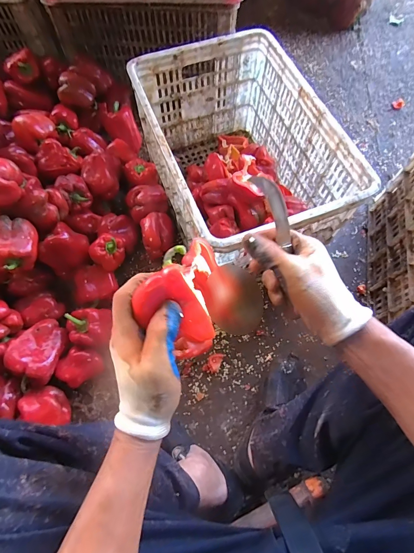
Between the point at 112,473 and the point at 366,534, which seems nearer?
the point at 112,473

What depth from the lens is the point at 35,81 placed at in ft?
2.773

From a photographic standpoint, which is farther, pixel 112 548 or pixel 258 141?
pixel 258 141

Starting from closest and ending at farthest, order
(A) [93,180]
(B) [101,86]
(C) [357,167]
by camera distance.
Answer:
(C) [357,167]
(A) [93,180]
(B) [101,86]

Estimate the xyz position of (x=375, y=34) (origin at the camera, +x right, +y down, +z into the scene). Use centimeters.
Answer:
(56.7, -81.2, 102.5)

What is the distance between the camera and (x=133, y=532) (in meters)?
0.277

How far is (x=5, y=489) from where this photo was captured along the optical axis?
10.96 inches

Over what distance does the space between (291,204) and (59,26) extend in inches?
31.12

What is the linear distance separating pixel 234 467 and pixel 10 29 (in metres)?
1.241

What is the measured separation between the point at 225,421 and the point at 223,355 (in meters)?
0.141

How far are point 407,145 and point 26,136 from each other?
103.7cm

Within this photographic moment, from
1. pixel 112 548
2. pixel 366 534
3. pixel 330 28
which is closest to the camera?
pixel 112 548

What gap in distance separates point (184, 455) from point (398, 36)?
54.08 inches

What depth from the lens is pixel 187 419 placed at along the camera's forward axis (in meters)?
0.663

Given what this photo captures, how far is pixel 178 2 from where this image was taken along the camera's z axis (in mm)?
743

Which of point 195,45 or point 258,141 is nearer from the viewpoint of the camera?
point 195,45

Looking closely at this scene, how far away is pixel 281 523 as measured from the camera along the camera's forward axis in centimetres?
33.9

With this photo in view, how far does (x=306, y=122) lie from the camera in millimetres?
669

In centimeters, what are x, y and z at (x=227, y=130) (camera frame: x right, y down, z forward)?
(6.0, -43.7, 91.4)

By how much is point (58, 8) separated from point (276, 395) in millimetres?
1083

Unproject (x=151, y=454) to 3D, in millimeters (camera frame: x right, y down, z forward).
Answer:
(-55, 176, 302)

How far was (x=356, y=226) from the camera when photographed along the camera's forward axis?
0.829 meters

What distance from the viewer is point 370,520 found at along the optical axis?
324mm
